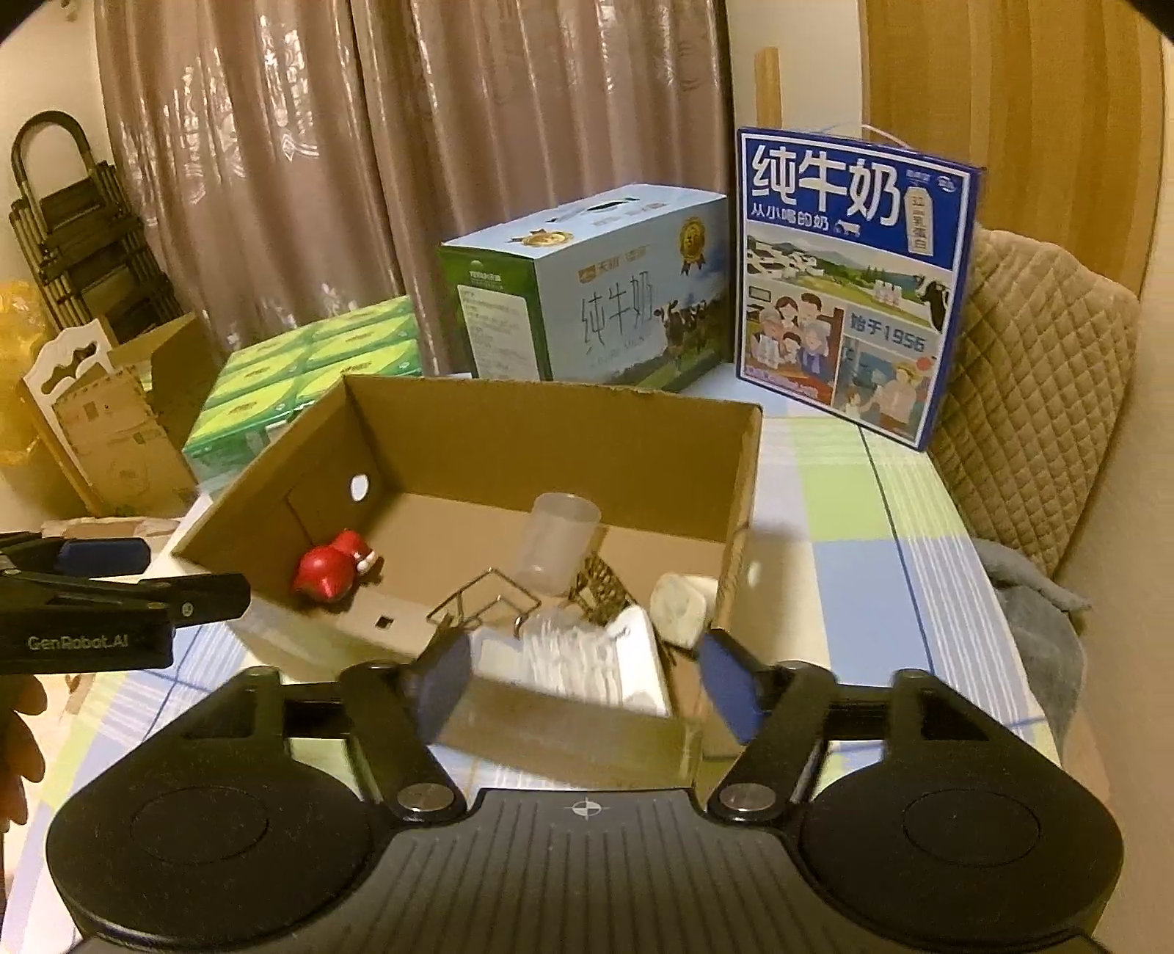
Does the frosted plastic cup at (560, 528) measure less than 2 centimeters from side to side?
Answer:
No.
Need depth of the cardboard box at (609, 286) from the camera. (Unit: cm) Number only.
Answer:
42.9
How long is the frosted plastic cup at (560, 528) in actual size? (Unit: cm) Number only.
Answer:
8.0
